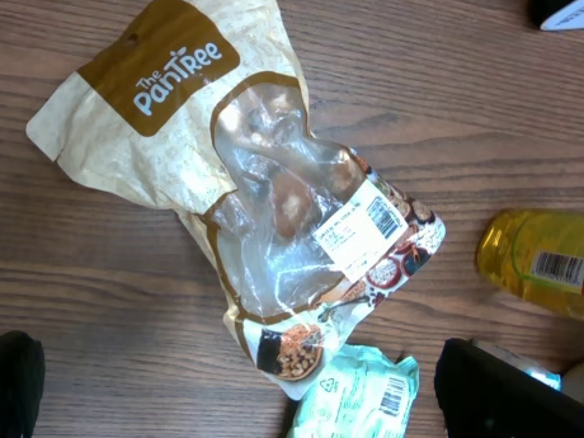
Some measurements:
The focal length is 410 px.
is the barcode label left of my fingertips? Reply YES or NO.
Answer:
NO
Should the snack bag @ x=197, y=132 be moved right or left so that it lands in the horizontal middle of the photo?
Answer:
Right
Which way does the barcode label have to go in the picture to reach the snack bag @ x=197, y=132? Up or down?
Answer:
Up
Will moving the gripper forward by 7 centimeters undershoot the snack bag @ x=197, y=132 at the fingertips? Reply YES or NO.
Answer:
YES
